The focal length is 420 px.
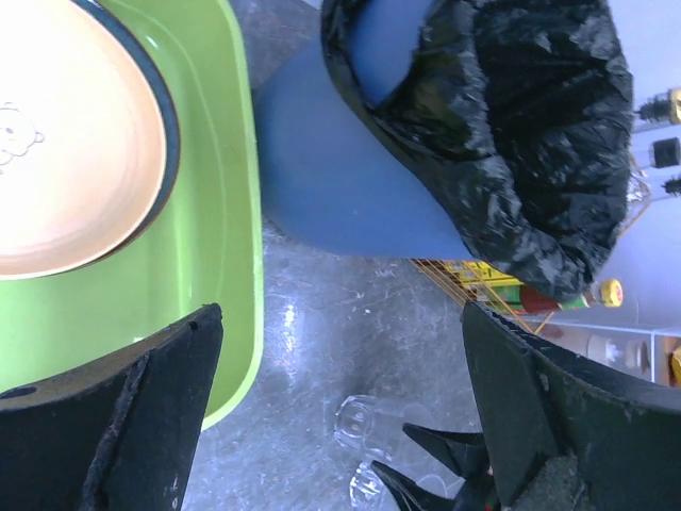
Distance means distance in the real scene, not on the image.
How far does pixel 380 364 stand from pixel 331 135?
348mm

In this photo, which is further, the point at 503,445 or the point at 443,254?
the point at 443,254

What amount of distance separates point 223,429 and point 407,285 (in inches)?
11.76

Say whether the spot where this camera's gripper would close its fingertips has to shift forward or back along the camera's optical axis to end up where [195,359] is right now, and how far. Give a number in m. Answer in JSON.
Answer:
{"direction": "back", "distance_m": 0.027}

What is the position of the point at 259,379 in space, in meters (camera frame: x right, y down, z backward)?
(-0.089, 0.124, -0.421)

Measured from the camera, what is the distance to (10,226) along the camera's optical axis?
0.276 m

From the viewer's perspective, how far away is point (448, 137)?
0.641ft

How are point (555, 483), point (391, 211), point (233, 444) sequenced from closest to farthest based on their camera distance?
point (555, 483), point (391, 211), point (233, 444)

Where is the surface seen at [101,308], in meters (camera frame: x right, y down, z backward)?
(-0.194, 0.041, -0.326)

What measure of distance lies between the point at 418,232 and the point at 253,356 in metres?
0.161

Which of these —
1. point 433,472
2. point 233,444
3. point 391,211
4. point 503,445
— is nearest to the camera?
point 503,445

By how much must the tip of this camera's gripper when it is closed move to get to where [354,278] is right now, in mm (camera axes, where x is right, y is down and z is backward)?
(12, 7, -365)

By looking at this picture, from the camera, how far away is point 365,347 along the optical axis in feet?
1.715

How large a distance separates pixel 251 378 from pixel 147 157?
0.630 ft

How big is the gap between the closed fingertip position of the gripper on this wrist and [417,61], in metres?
0.126

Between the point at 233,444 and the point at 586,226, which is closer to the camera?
the point at 586,226

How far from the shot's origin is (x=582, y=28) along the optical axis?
1.062ft

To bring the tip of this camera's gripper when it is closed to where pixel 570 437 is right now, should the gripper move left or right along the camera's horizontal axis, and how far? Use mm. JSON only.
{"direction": "right", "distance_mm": 43}

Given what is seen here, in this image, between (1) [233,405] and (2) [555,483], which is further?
(1) [233,405]

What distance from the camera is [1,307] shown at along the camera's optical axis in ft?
0.936

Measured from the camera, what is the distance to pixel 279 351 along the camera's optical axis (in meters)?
0.438

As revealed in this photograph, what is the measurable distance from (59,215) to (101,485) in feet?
0.921

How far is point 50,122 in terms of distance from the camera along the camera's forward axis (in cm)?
29.4

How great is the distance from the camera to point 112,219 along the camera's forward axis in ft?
1.011

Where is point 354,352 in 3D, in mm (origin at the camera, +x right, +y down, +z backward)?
(9, 118, -511)

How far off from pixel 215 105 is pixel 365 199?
0.527 ft

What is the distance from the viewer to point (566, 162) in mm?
351
